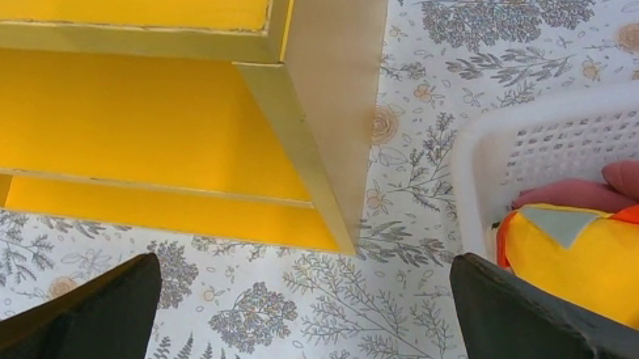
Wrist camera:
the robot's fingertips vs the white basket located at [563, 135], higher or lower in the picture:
Lower.
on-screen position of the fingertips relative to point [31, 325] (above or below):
Above.
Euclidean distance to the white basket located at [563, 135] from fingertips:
11 inches.
